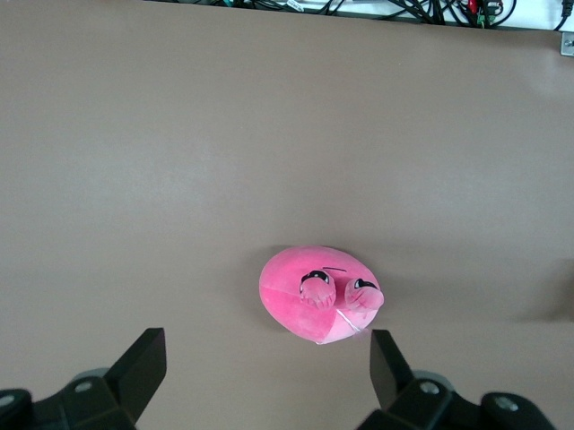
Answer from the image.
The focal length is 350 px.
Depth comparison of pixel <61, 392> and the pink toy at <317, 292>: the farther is the pink toy at <317, 292>.
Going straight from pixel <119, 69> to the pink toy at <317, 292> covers 51 cm.
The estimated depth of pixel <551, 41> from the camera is 64 cm.
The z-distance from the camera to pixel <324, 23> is 62 cm.
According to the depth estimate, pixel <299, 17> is 61 cm from the camera.
